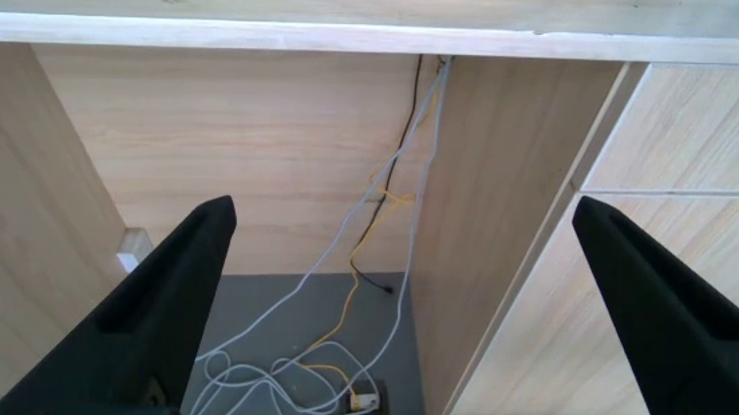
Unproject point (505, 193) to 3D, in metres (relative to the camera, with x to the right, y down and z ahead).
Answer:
(0.174, -0.017, 0.566)

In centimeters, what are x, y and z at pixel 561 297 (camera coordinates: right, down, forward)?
(23.5, 11.1, 53.4)

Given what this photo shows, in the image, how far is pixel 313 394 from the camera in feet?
3.470

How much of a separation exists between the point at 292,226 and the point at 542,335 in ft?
2.313

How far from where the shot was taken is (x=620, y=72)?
0.337 metres

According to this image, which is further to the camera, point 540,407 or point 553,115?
point 540,407

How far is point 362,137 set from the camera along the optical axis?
37.44 inches

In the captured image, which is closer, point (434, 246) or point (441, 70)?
point (441, 70)

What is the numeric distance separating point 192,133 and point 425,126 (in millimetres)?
481

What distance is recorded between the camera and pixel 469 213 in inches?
28.10

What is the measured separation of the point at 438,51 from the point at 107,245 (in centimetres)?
98.3

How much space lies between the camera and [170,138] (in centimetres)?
94.0

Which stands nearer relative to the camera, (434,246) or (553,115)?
(553,115)

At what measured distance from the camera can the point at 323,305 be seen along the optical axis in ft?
3.958

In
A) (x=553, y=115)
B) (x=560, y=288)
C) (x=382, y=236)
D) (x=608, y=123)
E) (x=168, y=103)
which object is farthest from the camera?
(x=382, y=236)

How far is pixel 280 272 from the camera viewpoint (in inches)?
50.25

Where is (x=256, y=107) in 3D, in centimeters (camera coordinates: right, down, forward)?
(-22.3, -19.6, 89.6)

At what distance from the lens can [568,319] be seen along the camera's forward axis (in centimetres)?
57.1

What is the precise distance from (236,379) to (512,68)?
0.935m

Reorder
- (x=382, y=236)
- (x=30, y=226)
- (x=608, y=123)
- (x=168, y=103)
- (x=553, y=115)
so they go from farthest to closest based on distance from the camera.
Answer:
(x=382, y=236) > (x=168, y=103) > (x=30, y=226) > (x=553, y=115) > (x=608, y=123)

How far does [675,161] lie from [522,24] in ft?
0.649

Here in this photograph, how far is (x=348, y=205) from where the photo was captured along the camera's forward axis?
3.577ft

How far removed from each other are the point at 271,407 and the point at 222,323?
263 millimetres
